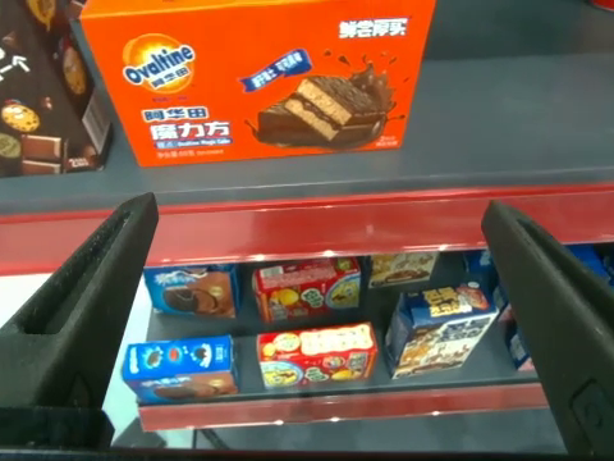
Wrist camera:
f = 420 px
If I'm looking through this camera, how far away is the surface at column 184, row 161? 25.4 cm
depth of the orange box near column 260, row 77 21.7 cm
Between the surface at column 435, row 369 and the surface at column 502, row 176, which is further from where the shot was taken? the surface at column 435, row 369
Quick one: depth of the surface at column 457, row 128? 27.5 cm
From the surface at column 502, row 176, how far is the surface at column 505, row 386? 40.2 cm
